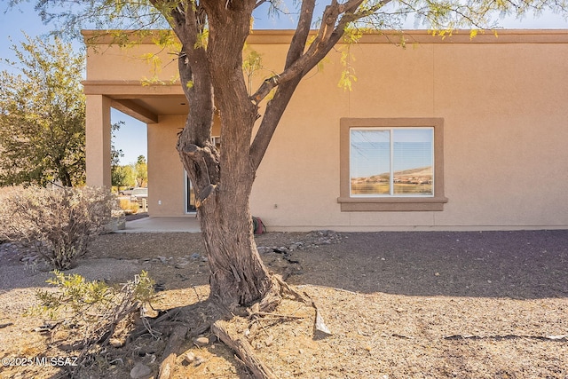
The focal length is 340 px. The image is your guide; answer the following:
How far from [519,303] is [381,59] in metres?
6.57

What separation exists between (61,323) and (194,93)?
2.71m

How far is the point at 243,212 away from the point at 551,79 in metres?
9.15

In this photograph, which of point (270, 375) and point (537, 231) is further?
point (537, 231)

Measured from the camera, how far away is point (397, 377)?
2625 mm

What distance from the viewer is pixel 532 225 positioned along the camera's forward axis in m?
8.45

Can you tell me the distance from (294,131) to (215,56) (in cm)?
547

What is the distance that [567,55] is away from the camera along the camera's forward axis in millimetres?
8492

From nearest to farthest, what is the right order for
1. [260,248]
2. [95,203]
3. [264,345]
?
[264,345]
[95,203]
[260,248]

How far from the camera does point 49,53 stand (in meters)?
10.7

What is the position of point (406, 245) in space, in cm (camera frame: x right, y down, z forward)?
(255, 116, 695)

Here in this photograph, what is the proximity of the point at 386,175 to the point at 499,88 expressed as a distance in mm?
3562

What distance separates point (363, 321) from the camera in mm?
3549

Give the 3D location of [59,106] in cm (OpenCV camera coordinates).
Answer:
(-719, -265, 1077)

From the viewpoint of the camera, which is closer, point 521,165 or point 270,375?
point 270,375

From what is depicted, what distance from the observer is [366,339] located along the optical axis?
126 inches

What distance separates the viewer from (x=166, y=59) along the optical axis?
8.53 meters

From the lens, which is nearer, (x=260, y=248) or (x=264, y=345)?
(x=264, y=345)

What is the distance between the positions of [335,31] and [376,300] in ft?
11.2

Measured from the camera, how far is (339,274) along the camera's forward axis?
17.1 ft

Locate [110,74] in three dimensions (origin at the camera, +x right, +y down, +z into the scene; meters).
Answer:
(-4.48, -2.98, 8.66)

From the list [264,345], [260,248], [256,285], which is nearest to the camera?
[264,345]

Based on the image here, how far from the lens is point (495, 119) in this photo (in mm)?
8461
